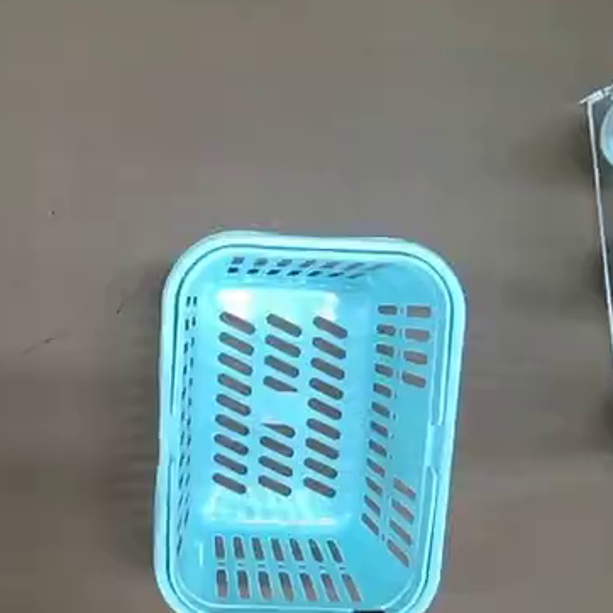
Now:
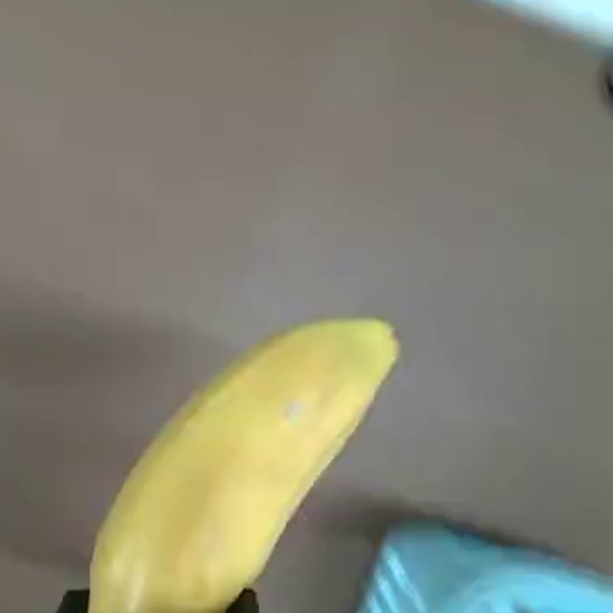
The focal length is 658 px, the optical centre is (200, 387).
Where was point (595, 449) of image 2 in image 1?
[344, 190]
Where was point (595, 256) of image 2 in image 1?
[298, 39]
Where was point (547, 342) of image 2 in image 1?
[281, 117]
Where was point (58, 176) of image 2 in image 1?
out of view
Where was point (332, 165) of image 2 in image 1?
[75, 27]
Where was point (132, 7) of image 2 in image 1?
out of view
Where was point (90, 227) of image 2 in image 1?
out of view
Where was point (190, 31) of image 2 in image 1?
out of view
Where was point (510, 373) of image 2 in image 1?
[259, 149]
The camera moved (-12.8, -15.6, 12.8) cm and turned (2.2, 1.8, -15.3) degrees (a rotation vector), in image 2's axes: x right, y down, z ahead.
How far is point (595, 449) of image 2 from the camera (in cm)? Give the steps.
Same point in image 1: (344, 190)
Lens distortion: small
Without the rotation = (344, 190) rotated by (-2.2, -1.8, 15.3) degrees = (364, 260)
Parallax in x = 364 - 595 = -231 px
Pixels from centre = 364 - 200 = 164 px
Depth = (focal length · move right - pixels from centre · move ahead) / parallax = (658 · (-12.8) - 164 · 12.8) / (-231) = (-8422.4 - 2099.2) / (-231) = -10521.6 / (-231) = 45.5 cm
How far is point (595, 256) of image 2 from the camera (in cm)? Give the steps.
Same point in image 1: (298, 39)
Lens distortion: small
Without the rotation = (298, 39) rotated by (-2.2, -1.8, 15.3) degrees = (358, 107)
Parallax in x = 358 - 595 = -237 px
Pixels from centre = 358 - 200 = 158 px
Depth = (focal length · move right - pixels from centre · move ahead) / parallax = (658 · (-12.8) - 158 · 12.8) / (-237) = (-8422.4 - 2022.4) / (-237) = -10444.8 / (-237) = 44.1 cm
